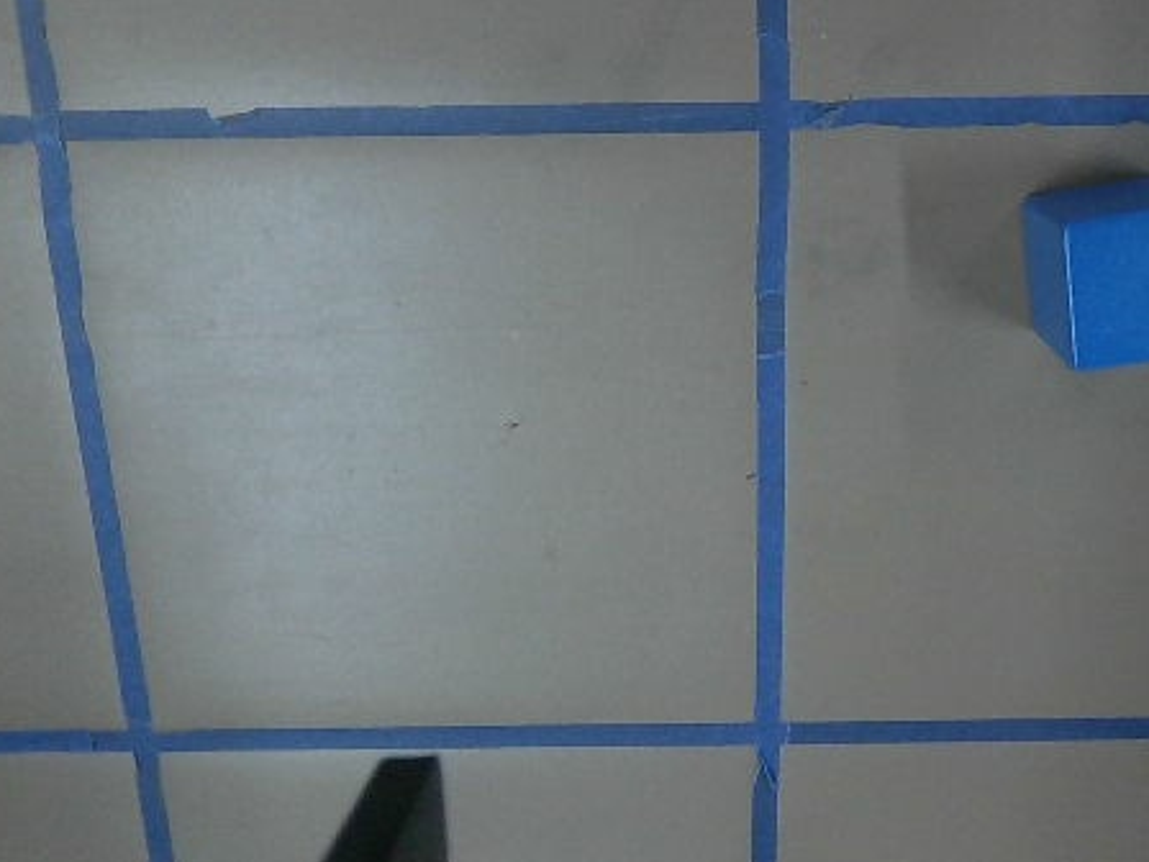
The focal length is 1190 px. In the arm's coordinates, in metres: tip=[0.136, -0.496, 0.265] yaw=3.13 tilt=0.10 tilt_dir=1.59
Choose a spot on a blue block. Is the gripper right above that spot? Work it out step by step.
Blue block: pixel (1129, 257)
Going straight down, the gripper lands at: (742, 348)
Error right in the image ≈ 0.118 m
Error up in the image ≈ 0.037 m
Image right, in the arm's axes = (cos(yaw), sin(yaw)) = (cos(3.13), sin(3.13)) = (-1.000, 0.012)
Image up, in the arm's axes = (-sin(yaw), cos(yaw)) = (-0.012, -1.000)
Move = error right · image right + error up · image up = 0.118 · (-1.000, 0.012) + 0.037 · (-0.012, -1.000) = (-0.118, -0.036) m
Goal = tip + move = (0.136, -0.496) + (-0.118, -0.036) = (0.018, -0.532) m
Length of the move = √((-0.118)² + (-0.036)²) = 0.123 m
Lined up (within 0.02 m)? 0.123 ≥ 0.02, so no
